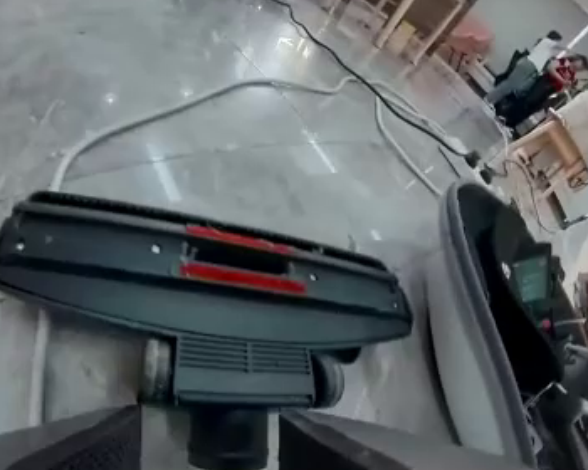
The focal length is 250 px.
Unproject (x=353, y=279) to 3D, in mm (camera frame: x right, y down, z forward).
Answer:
(39, 28, 168)

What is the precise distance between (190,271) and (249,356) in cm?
4.9

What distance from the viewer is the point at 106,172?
16.3 cm

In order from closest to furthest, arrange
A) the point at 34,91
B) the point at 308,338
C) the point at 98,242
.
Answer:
the point at 98,242, the point at 308,338, the point at 34,91

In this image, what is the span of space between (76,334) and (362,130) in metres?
0.43

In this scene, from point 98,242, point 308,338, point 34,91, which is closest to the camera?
point 98,242

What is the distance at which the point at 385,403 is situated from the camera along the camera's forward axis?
190 mm

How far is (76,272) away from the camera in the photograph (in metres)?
0.09

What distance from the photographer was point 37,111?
0.16 metres

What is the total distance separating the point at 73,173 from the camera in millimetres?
148

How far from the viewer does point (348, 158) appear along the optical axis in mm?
329

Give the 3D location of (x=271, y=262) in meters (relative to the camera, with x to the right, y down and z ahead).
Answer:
(-0.012, 0.016, 0.146)

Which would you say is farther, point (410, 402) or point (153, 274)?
point (410, 402)

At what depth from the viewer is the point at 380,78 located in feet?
2.06

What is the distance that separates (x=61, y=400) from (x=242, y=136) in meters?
0.27

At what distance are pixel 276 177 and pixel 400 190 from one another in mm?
194

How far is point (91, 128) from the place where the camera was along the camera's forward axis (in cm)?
17.6

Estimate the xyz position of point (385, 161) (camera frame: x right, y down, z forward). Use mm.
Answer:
(132, -104, 377)

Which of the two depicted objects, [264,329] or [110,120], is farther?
[110,120]

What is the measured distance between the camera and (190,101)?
0.25 meters

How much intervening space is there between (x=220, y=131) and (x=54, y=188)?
16.4 centimetres

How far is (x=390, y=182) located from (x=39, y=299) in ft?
1.25

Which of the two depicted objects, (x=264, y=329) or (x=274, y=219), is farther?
(x=274, y=219)
